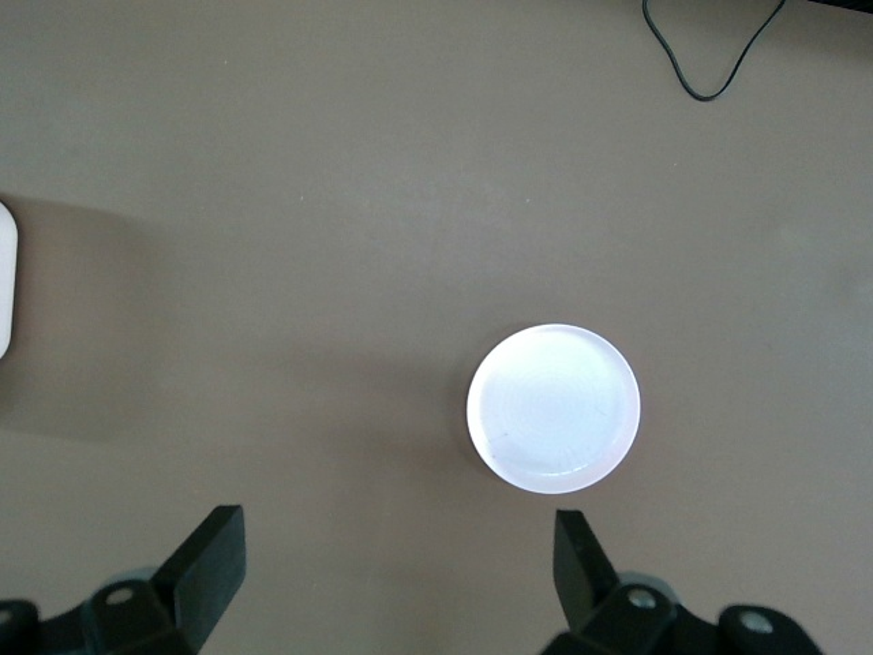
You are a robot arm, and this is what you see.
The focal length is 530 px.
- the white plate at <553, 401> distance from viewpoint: 57.9 centimeters
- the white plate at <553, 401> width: 18.5 centimeters
